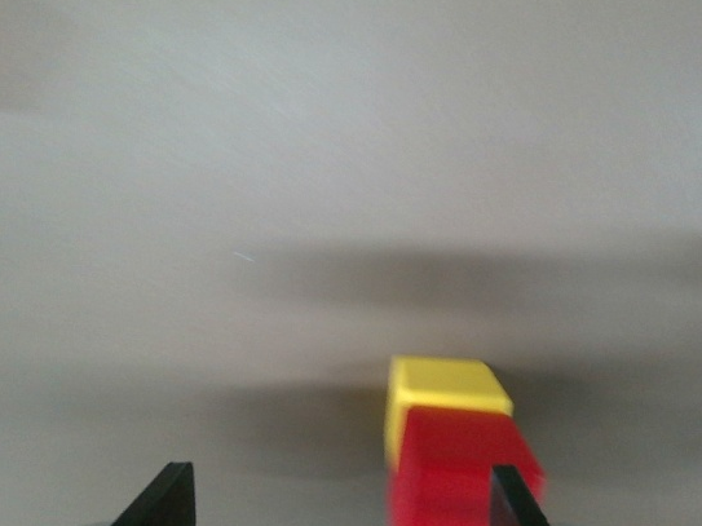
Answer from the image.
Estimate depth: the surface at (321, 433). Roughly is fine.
278 mm
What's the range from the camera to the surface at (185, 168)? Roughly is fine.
258 mm
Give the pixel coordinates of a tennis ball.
no tennis ball visible
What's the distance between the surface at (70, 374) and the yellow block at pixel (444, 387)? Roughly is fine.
202 mm
